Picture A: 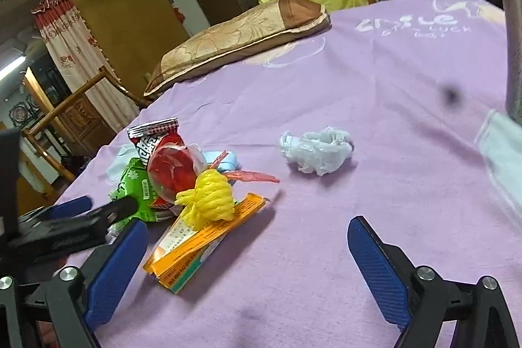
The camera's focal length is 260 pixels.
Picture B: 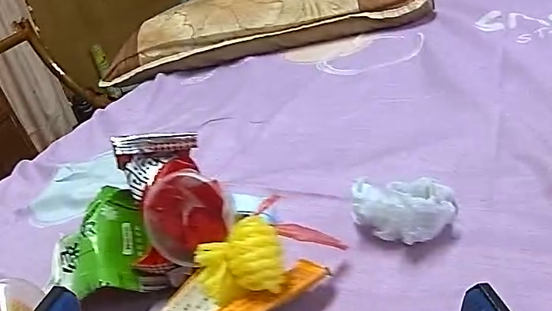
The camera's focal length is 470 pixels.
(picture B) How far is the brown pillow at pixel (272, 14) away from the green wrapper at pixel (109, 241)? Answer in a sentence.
It's about 55 centimeters.

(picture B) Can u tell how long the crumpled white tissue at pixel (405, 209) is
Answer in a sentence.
I'd guess 6 centimeters.

